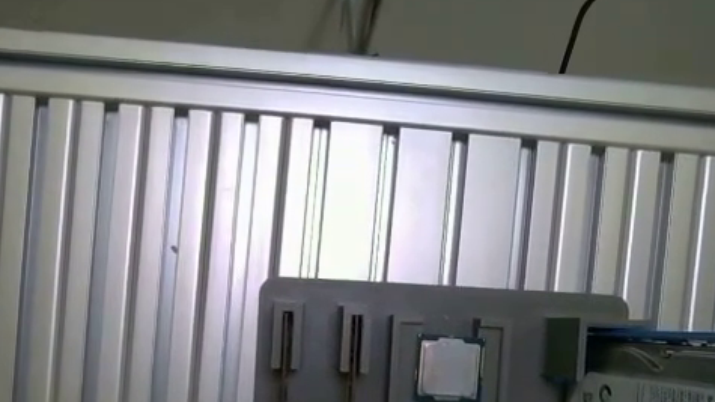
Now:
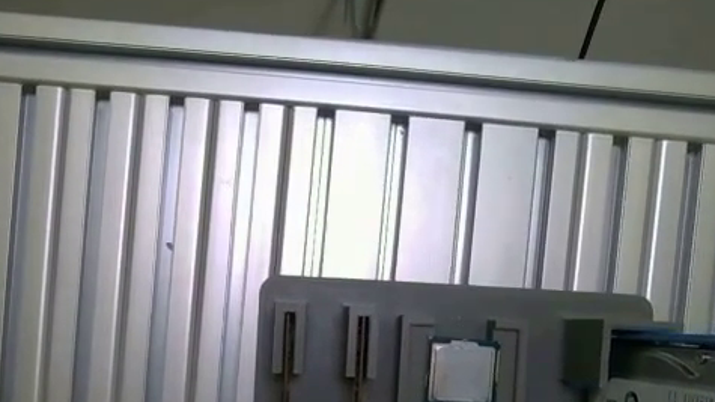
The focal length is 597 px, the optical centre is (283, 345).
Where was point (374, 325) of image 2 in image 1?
[366, 324]
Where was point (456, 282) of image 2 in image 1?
[445, 283]
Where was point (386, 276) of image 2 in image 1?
[378, 277]
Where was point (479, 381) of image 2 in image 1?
[465, 376]
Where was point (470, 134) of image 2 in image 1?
[457, 144]
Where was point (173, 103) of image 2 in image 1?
[178, 114]
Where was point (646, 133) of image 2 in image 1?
[622, 143]
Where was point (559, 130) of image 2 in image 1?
[540, 140]
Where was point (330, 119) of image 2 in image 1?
[325, 130]
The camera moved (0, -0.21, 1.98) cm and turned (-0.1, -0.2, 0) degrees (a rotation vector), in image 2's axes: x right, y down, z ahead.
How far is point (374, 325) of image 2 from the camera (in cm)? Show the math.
Match in image 1: (366, 324)
Lens distortion: small
Without the rotation = (366, 324) rotated by (0.1, 0.2, 0) degrees = (368, 323)
Shift in x = 368 − 374 = -6 px, too small to triangulate
Depth ≈ 29.5 cm
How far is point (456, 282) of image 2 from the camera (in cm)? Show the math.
Match in image 1: (445, 283)
Lens distortion: small
Without the rotation = (445, 283) rotated by (0.1, 0.2, 0) degrees = (447, 282)
Shift in x = 447 − 456 = -9 px, too small to triangulate
Depth ≈ 31.3 cm
